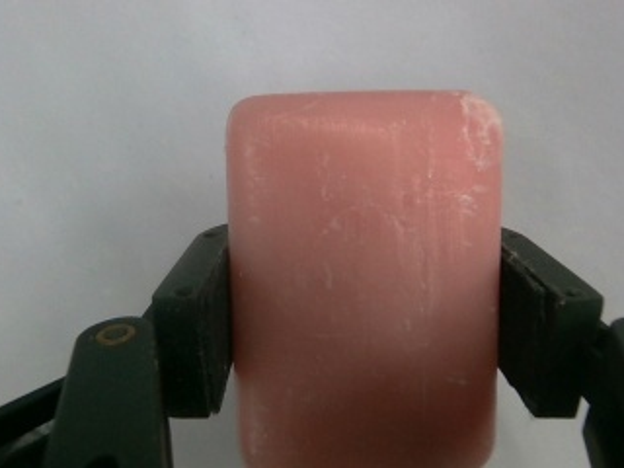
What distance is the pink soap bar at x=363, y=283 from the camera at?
76 millimetres
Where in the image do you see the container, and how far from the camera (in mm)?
The camera can't see the container from here.
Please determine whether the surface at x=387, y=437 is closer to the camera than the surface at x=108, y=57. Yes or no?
yes
